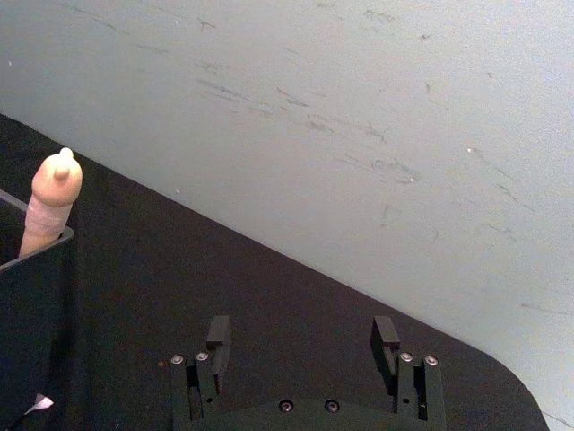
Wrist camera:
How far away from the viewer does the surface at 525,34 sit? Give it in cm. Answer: Estimated at 30.7 cm.
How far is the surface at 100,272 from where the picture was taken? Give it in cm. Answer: Looks like 31.9 cm.
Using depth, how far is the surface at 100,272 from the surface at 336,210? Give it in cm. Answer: It's about 25.4 cm.
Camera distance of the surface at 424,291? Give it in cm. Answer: 41.6 cm or so.
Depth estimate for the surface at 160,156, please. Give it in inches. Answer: 18.1 in or so.
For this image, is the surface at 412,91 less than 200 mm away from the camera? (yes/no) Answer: no
